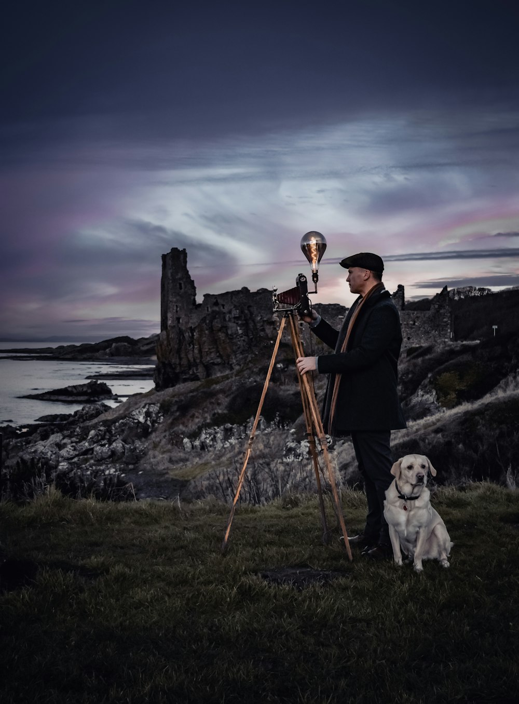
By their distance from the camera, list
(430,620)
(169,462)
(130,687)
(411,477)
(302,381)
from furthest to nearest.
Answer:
(169,462)
(302,381)
(411,477)
(430,620)
(130,687)

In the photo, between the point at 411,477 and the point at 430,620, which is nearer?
the point at 430,620

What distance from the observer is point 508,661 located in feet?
11.0

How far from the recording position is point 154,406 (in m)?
39.5

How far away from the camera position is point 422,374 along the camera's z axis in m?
30.5

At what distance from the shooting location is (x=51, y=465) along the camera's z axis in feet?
76.9

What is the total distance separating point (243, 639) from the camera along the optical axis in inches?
151

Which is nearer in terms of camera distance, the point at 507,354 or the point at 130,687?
the point at 130,687

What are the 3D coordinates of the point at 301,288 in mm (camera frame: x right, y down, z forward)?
(451, -686, 5926)

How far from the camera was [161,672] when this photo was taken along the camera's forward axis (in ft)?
11.0

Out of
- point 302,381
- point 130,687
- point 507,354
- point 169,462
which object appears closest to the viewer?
point 130,687

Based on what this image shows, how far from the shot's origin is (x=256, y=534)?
6.60 m

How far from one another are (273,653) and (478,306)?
2868 inches

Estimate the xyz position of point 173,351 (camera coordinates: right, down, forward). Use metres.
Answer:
(-9.94, -0.09, 63.16)

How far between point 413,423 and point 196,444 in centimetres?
1573

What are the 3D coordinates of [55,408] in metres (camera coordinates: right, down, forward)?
(-25.89, 7.16, 69.81)

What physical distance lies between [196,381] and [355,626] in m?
44.4

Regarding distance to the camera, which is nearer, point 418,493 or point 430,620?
point 430,620

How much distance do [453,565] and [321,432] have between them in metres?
1.75

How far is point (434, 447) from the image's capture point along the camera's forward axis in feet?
45.8

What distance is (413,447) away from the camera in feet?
47.8

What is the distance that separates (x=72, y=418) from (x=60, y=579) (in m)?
53.7

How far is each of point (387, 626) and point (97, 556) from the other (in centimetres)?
310
